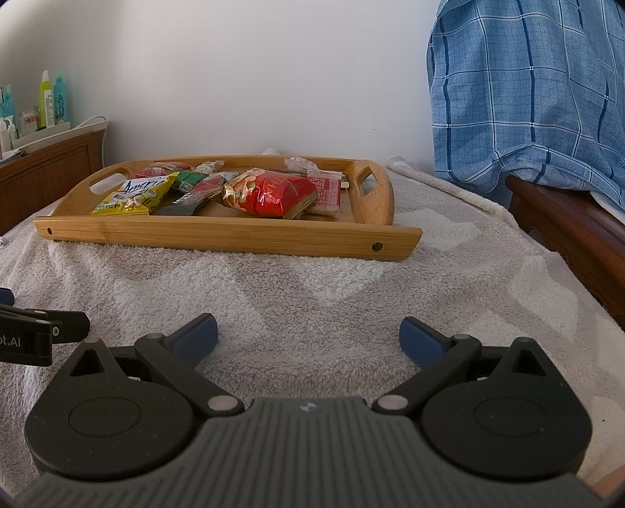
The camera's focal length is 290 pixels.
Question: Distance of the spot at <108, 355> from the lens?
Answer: 6.7 cm

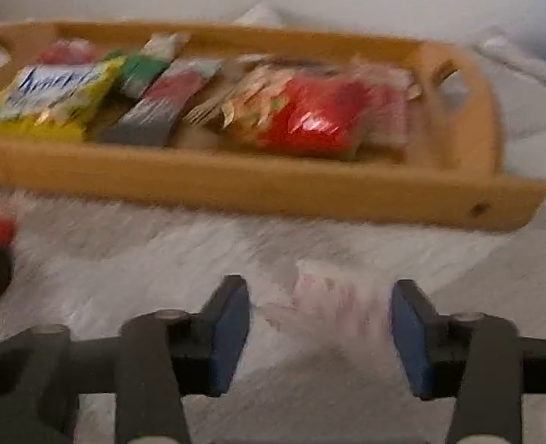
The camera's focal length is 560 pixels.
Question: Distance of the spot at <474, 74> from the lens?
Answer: 32.2 cm

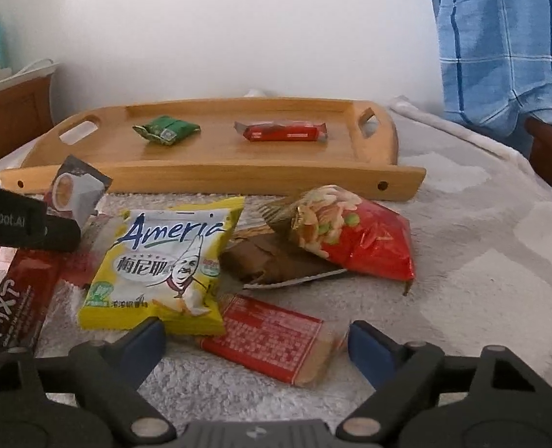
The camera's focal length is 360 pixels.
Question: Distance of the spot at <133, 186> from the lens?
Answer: 27.4 cm

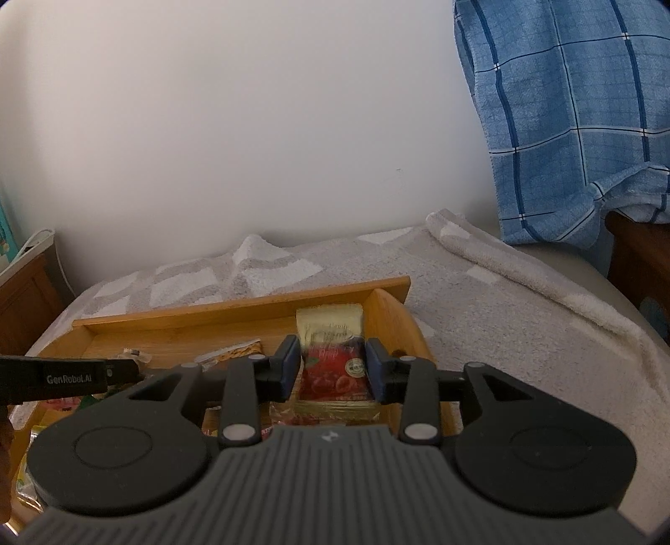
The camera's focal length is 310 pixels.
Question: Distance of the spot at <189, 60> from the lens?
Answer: 33.9 cm

